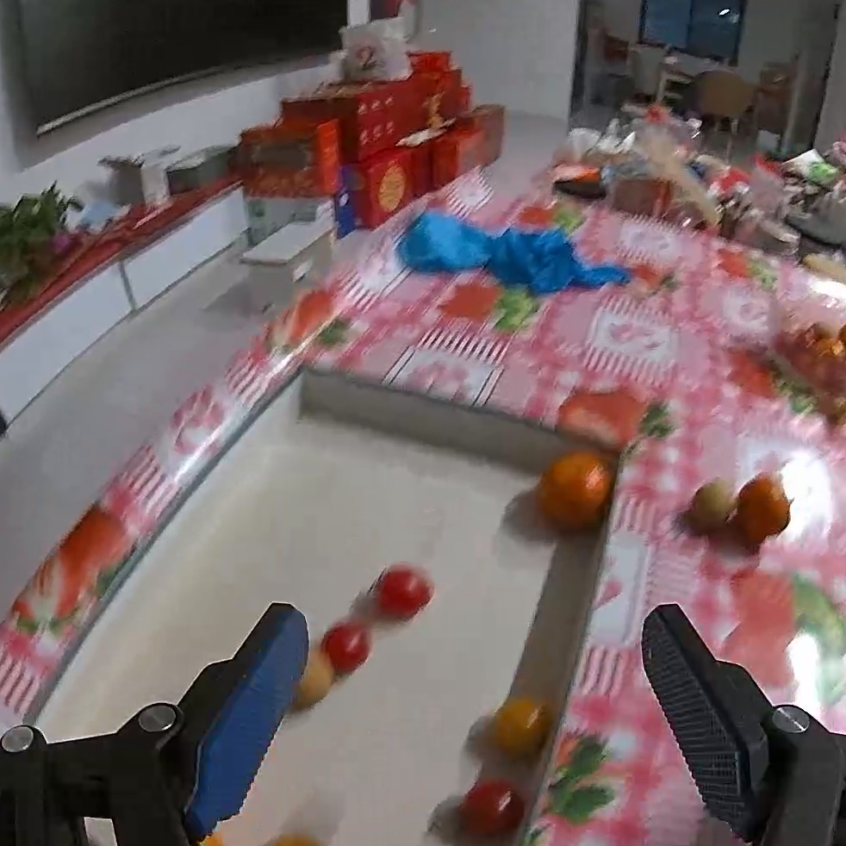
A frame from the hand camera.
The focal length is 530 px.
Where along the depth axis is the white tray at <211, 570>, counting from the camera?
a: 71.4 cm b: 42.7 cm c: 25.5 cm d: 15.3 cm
c
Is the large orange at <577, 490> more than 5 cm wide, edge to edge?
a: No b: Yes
a
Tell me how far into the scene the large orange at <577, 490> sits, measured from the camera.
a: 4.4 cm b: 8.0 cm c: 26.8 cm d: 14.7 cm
c
